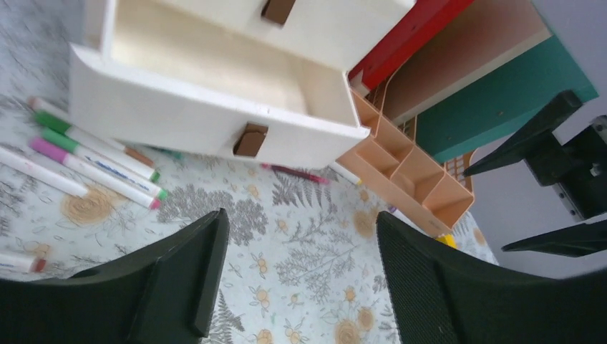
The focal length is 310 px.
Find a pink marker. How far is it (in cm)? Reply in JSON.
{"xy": [41, 145], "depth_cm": 28.2}
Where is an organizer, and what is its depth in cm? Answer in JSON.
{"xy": [190, 71], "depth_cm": 32.0}
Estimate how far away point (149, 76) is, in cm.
21.3
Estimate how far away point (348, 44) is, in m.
0.324
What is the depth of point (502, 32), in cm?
42.1
